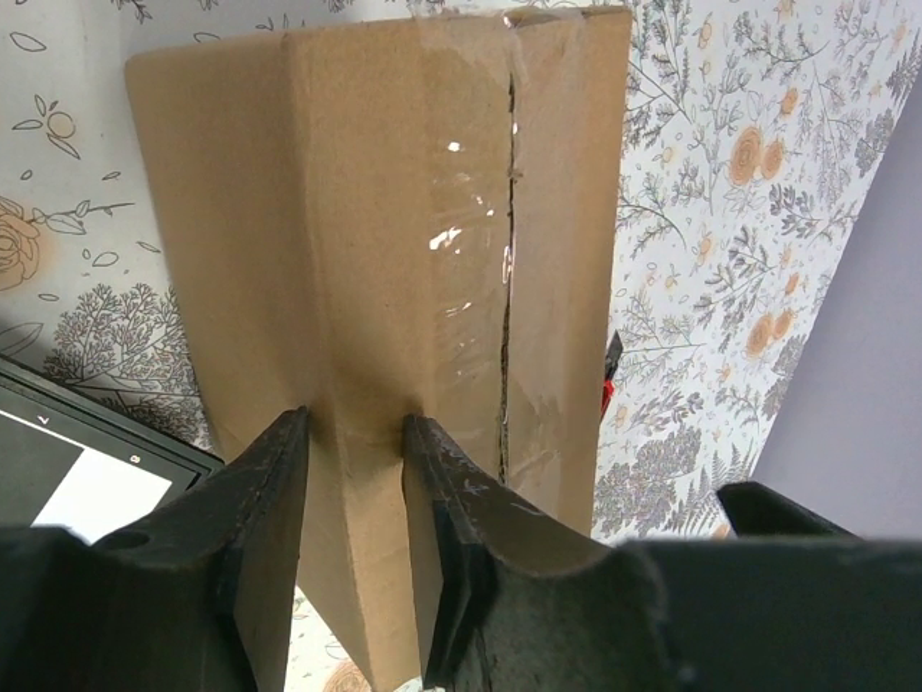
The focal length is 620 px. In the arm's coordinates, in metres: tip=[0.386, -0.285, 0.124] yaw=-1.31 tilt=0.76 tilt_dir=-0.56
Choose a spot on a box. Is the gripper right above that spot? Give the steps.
Box: pixel (382, 157)
Spot straight below the gripper: (361, 430)
Offset right in the image ≈ -0.002 m
Offset up in the image ≈ 0.064 m
Image right, in the arm's axes = (cos(yaw), sin(yaw)) = (cos(-1.31), sin(-1.31)) = (0.258, -0.966)
Image up, in the arm's axes = (-sin(yaw), cos(yaw)) = (0.966, 0.258)
Move = offset right × image right + offset up × image up = -0.002 × (0.258, -0.966) + 0.064 × (0.966, 0.258) = (0.061, 0.018) m
Goal = tip + move = (0.386, -0.285) + (0.061, 0.018) = (0.447, -0.267) m
Distance to move = √(0.061² + 0.018²) = 0.064 m
Lined up (within 0.02 m)? 0.064 ≥ 0.02, so no
